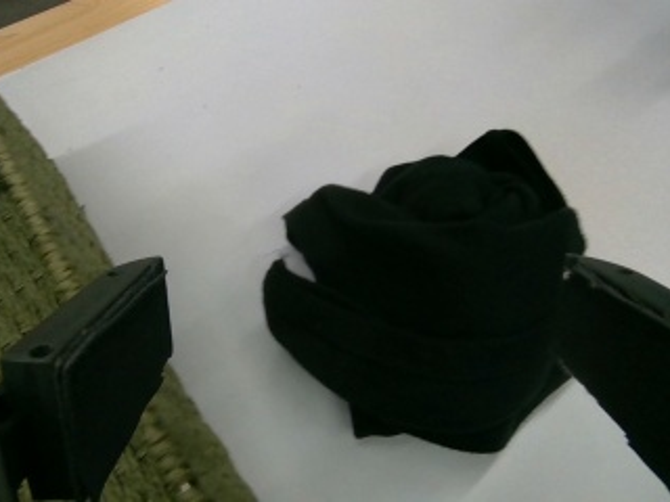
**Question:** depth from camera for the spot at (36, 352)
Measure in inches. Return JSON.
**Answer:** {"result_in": 2.4}

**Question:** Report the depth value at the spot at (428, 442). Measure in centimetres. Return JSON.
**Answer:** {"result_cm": 22.7}

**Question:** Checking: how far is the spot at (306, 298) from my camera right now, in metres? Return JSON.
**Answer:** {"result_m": 0.232}

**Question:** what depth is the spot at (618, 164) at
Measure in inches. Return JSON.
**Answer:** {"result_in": 12.6}

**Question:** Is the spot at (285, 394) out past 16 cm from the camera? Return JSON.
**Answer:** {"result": true}

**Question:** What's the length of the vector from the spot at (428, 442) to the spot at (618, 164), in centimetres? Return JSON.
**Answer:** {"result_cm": 23.5}

